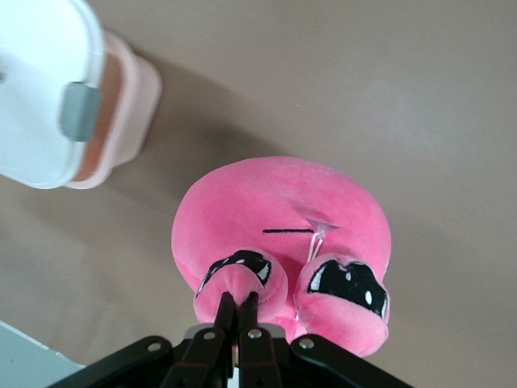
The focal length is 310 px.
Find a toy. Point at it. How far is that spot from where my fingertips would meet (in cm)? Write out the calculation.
Where the fingertips would meet: at (239, 309), depth ~ 16.4 cm
Toy: at (280, 228), depth ~ 20.5 cm
Forward = object depth - fingertip depth = 20.5 - 16.4 = 4.1 cm
Right of the fingertips ~ 2.4 cm
Down from the fingertips ~ -3.8 cm
Straight-line distance = sqrt(forward**2 + right**2 + down**2) = sqrt(4.1**2 + 2.4**2 + (-3.8)**2) = 6.1 cm
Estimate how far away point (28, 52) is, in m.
0.339
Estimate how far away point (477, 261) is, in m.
0.546
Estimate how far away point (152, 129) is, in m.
0.587
